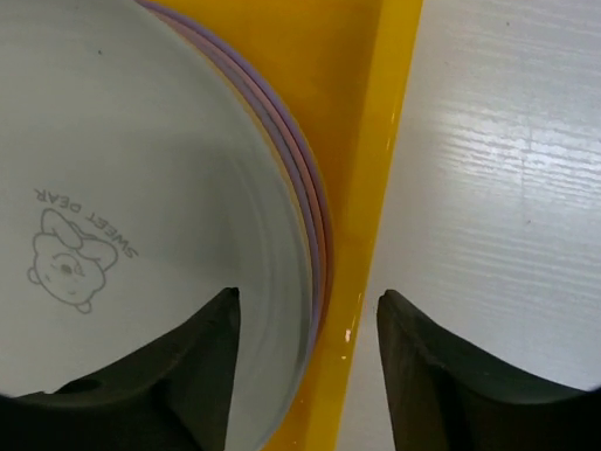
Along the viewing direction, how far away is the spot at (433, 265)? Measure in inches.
I'd say 8.4 inches.

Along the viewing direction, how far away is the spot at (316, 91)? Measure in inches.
I'd say 8.0 inches.

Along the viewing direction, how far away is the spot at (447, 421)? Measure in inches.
I'd say 2.9 inches.

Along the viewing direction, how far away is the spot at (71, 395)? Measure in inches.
I'd say 2.7 inches.

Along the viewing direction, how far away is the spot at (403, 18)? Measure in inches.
I'd say 5.4 inches.

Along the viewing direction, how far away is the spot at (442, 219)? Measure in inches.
I'd say 8.1 inches.

